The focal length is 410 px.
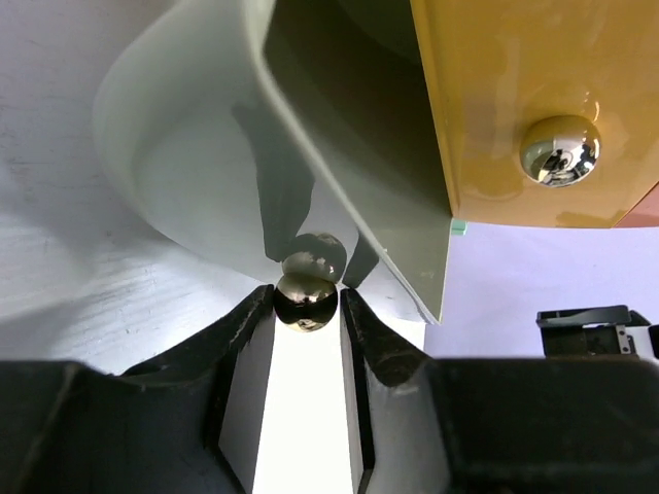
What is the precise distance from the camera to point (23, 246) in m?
0.113

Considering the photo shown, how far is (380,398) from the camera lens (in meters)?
0.049

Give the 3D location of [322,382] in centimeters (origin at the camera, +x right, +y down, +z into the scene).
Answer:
(0.1, 11.0, 33.9)

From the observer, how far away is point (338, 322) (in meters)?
0.357

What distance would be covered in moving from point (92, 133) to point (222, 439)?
0.105 metres

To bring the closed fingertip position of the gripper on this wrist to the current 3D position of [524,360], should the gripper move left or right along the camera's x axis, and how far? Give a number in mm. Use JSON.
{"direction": "right", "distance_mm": 23}

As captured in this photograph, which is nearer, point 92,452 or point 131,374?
point 92,452

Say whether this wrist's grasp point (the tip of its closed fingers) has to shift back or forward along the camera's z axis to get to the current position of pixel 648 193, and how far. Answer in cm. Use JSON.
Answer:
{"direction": "forward", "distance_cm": 2.5}

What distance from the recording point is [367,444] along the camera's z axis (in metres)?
0.067

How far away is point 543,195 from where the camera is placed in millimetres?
191

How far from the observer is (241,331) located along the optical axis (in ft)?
0.326

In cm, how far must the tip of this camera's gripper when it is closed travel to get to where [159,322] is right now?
6.3

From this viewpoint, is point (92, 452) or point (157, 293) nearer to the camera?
point (92, 452)

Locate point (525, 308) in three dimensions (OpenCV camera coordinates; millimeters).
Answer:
(416, 117, 819)

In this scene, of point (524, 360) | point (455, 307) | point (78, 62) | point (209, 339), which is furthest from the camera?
point (455, 307)

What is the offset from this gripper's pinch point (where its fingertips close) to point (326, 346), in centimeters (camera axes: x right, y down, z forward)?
(1.0, 6.3, 19.0)

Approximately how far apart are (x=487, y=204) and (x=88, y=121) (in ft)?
0.599

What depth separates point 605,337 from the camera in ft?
1.691

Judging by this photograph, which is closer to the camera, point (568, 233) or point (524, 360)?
point (524, 360)

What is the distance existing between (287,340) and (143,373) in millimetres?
204

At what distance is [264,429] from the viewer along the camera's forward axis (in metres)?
0.255

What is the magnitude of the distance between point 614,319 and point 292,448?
1.443 feet

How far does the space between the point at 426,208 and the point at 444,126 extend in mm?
77

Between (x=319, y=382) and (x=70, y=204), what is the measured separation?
255mm

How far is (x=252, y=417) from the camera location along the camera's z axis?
0.108 meters

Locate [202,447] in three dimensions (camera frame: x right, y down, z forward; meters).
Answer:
(-0.019, 0.032, 0.065)

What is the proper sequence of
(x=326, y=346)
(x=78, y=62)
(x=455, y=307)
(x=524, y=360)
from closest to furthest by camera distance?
(x=524, y=360) < (x=78, y=62) < (x=326, y=346) < (x=455, y=307)
